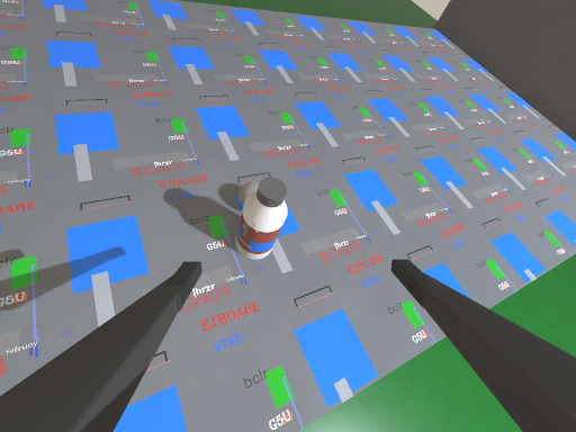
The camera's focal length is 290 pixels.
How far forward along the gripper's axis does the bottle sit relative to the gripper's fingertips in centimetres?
Approx. 14.6 centimetres.

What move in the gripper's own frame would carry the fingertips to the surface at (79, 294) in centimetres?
The surface at (79, 294) is 21.5 centimetres to the left, 8.5 centimetres down and 12.5 centimetres forward.

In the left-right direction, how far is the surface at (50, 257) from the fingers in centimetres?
Close to 25.5 centimetres to the left.

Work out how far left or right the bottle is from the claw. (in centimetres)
Maybe 2.7 centimetres to the left.

